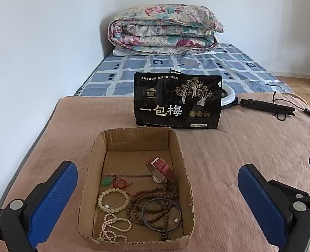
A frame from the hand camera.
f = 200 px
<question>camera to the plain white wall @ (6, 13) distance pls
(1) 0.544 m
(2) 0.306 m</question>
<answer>2</answer>
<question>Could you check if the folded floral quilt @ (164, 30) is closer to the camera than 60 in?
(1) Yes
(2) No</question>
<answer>1</answer>
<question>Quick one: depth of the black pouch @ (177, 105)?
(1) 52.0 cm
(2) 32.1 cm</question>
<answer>1</answer>
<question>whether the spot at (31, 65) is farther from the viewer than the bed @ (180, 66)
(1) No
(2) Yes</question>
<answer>1</answer>
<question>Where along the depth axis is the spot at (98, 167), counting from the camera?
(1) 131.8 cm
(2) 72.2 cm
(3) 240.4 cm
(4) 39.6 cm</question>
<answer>4</answer>
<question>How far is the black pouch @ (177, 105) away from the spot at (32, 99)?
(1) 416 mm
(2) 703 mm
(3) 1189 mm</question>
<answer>1</answer>
